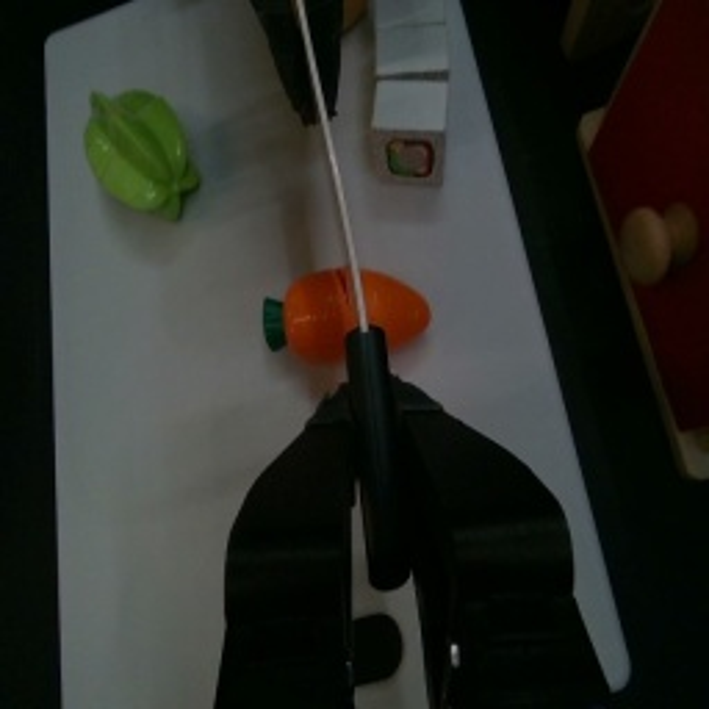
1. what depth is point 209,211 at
approx. 10.9 inches
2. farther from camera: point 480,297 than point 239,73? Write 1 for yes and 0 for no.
0
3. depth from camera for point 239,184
approx. 10.9 inches
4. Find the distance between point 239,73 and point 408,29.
approx. 5.1 inches
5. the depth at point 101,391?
approx. 10.3 inches
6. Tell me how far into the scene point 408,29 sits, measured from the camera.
approx. 8.9 inches
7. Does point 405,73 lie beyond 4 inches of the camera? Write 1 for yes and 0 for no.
1
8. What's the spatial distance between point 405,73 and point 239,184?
approx. 4.6 inches
